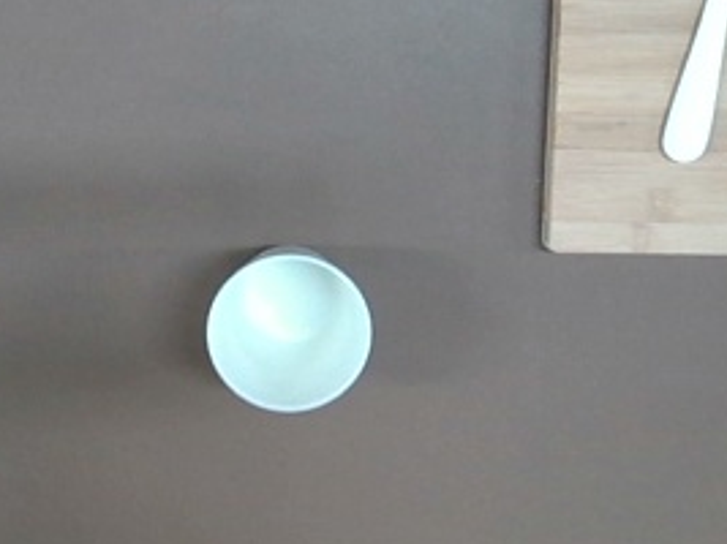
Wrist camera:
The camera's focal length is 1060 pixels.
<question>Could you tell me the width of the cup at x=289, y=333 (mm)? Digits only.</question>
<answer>81</answer>
